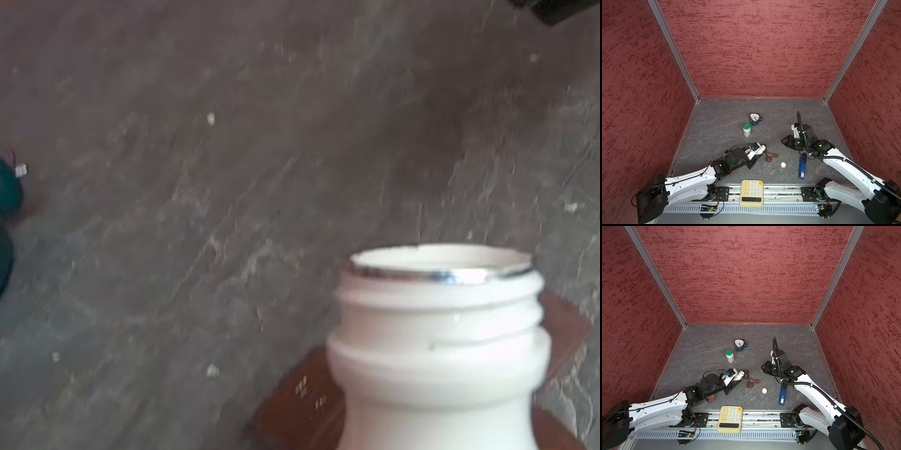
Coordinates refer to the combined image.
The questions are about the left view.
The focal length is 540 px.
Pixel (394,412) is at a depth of 6 centimetres.
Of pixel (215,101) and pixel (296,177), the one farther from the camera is pixel (215,101).
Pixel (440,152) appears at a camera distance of 34 centimetres.
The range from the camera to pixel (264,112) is 40 centimetres.
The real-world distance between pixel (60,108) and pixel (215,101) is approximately 11 centimetres.
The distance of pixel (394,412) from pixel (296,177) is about 29 centimetres.
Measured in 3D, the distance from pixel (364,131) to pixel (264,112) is 7 centimetres.
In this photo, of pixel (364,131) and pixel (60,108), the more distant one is pixel (60,108).
